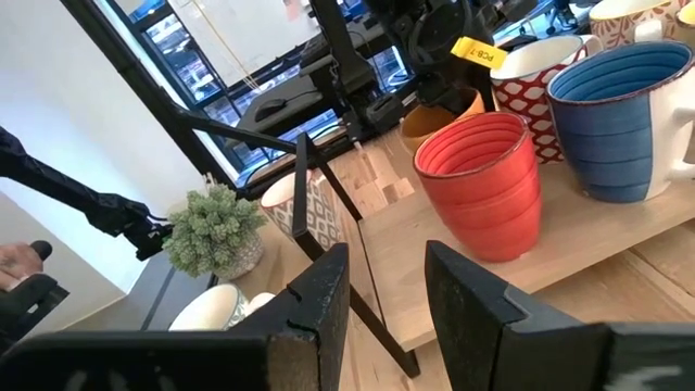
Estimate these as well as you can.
A curtain is lowered over the photo from its top edge. Which of the green spiky plant ball or the blue-rimmed mug at [611, 144] gets covered first?
the blue-rimmed mug
Would panning the wrist camera slightly right bring the red mug at [497, 197] nearer the image centre?
yes
Drag the blue-rimmed mug at [611, 144] horizontally toward the nearest side edge of the frame. Which of its sides is at the front, left or right?
right
To touch the blue-rimmed mug at [611, 144], would the camera have to travel farther than the green spiky plant ball is from it?
no
If the blue-rimmed mug at [611, 144] were dragged vertically to the bottom of the photo, would the bottom-left quarter contain it?
no
Suppose you skip the red mug at [497, 197] except when it is farther from the camera than the green spiky plant ball. Do you skip the red mug at [497, 197]?
yes
